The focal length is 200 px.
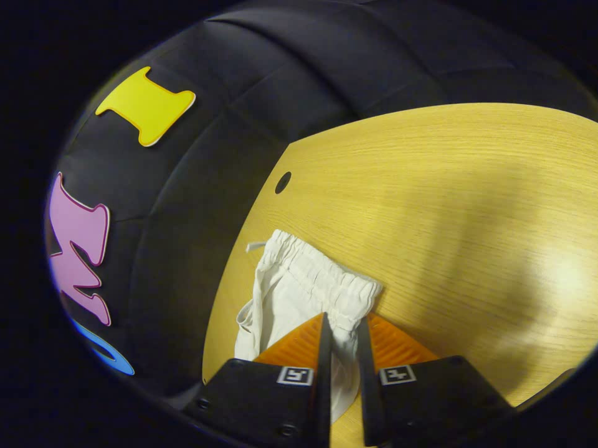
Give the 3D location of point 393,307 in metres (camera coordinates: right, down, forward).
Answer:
(0.064, 0.067, 0.116)

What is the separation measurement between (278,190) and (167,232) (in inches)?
10.53

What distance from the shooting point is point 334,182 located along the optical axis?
0.240 metres

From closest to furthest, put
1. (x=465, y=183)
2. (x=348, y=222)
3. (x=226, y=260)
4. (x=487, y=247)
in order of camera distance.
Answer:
(x=487, y=247) < (x=465, y=183) < (x=348, y=222) < (x=226, y=260)

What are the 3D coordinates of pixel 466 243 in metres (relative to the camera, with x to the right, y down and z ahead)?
(0.103, 0.014, 0.091)

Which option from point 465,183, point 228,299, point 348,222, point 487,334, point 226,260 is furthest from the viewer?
point 226,260

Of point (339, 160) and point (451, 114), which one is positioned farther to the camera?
point (339, 160)

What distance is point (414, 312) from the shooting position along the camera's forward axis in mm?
101

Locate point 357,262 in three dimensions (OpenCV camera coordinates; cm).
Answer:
(4.9, 3.8, 16.1)

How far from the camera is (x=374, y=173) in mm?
187

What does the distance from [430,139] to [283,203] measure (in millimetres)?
247

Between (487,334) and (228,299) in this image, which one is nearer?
(487,334)

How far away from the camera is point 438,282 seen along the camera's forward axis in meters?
0.098

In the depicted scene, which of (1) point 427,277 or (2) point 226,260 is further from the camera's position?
(2) point 226,260

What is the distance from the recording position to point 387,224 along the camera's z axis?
152 mm

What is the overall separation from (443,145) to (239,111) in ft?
1.421

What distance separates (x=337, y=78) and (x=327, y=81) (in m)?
0.027

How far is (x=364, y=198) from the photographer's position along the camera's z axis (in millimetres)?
186

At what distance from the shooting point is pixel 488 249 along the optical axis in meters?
0.078

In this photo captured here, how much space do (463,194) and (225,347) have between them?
0.482m

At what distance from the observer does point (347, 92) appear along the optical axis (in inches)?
13.77

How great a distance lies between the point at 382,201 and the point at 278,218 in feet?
0.631

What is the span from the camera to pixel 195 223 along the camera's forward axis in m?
0.410
